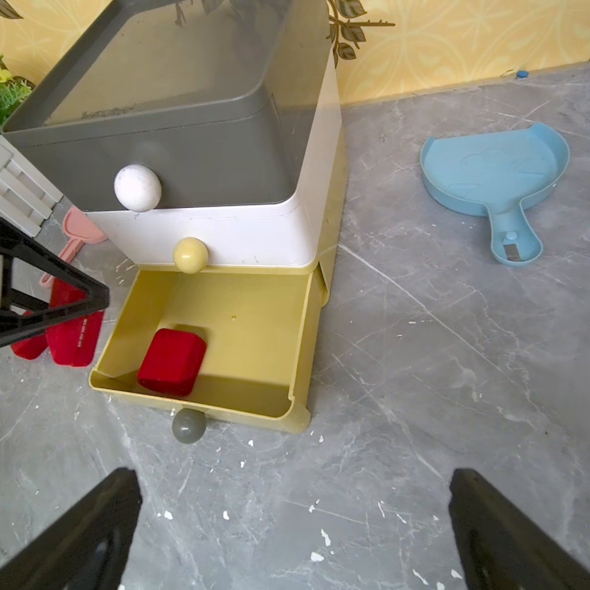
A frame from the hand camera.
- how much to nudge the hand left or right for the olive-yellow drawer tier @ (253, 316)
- left: 3.8 centimetres
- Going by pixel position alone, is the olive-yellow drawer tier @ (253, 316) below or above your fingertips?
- above
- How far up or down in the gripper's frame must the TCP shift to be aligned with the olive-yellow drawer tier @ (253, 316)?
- down: 8.9 centimetres
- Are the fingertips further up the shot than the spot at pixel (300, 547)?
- yes
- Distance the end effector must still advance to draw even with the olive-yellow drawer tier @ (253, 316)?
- about 24.8 centimetres
